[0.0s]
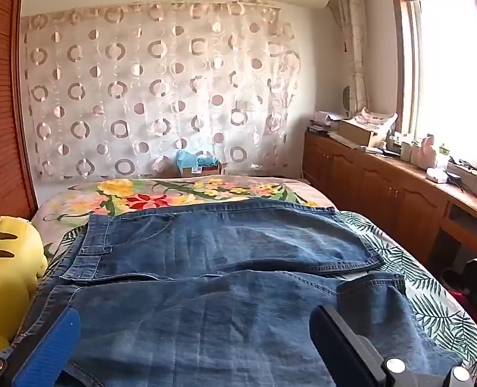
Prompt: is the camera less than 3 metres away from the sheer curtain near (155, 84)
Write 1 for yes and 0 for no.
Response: 1

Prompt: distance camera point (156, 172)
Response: 2.04 metres

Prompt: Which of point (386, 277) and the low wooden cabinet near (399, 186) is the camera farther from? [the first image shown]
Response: the low wooden cabinet near (399, 186)

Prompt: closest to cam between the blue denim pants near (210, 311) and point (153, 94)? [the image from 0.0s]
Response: the blue denim pants near (210, 311)

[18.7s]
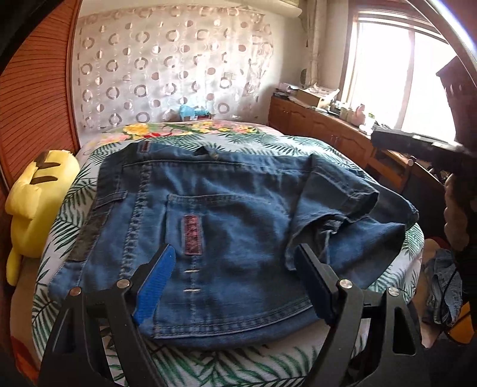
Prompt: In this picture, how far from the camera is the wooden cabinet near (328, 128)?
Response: 1.37 metres

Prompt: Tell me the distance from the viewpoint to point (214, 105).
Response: 1.82 metres

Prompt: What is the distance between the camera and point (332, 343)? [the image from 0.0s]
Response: 0.08 metres

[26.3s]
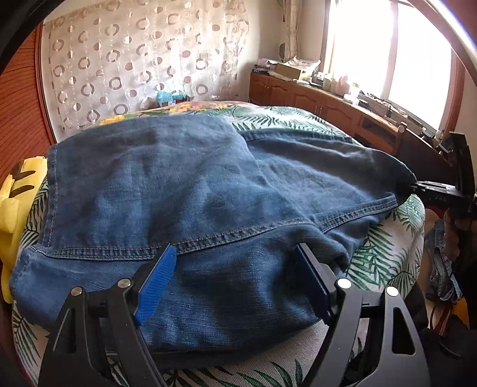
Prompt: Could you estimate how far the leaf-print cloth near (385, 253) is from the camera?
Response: 0.15 metres

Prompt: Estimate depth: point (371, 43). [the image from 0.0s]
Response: 1.79 metres

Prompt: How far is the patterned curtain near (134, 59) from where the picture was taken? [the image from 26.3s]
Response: 1.17 metres

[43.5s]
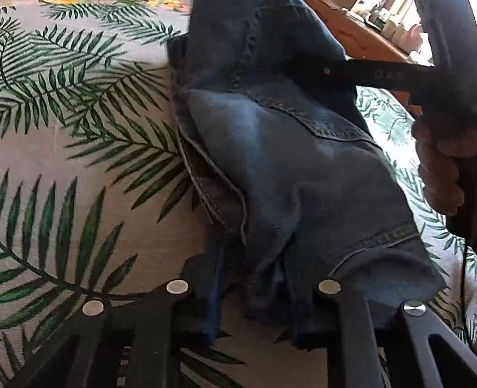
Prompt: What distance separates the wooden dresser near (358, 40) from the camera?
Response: 1.30 metres

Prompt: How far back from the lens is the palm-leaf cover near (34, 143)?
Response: 0.13 metres

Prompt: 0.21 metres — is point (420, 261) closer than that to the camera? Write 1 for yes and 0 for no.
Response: 1

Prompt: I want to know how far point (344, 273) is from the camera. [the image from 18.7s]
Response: 0.14 metres

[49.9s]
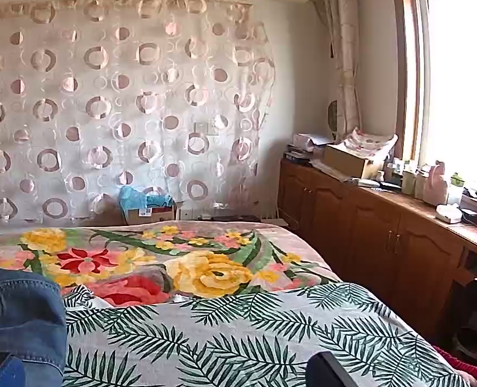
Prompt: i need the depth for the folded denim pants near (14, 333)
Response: 0.29 metres

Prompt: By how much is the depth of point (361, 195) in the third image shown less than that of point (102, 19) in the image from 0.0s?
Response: 1.33 metres

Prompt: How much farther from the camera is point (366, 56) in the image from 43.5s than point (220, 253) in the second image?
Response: 1.13 metres

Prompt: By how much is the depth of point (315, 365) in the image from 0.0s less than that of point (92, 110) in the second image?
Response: 1.08 metres

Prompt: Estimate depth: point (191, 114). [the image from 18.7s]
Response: 1.70 metres

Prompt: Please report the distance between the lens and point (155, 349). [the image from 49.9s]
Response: 0.37 metres

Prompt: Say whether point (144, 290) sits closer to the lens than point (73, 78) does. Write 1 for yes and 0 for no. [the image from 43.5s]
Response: 1

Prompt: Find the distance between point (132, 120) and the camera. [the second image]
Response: 1.58 metres

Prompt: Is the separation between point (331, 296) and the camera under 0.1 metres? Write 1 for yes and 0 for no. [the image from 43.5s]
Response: 1

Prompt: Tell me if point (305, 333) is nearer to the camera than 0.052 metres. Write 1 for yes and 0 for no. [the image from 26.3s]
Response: 0

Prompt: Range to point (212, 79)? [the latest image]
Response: 2.01 metres

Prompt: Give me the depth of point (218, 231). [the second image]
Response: 0.17 metres

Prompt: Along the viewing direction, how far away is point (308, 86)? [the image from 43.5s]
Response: 0.20 metres

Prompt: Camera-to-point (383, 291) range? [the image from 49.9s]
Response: 1.53 metres

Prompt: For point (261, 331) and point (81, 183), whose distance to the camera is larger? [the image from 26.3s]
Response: point (81, 183)

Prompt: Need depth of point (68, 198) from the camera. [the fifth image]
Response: 1.81 metres

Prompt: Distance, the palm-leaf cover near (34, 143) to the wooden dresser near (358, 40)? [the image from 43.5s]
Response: 1.62 metres

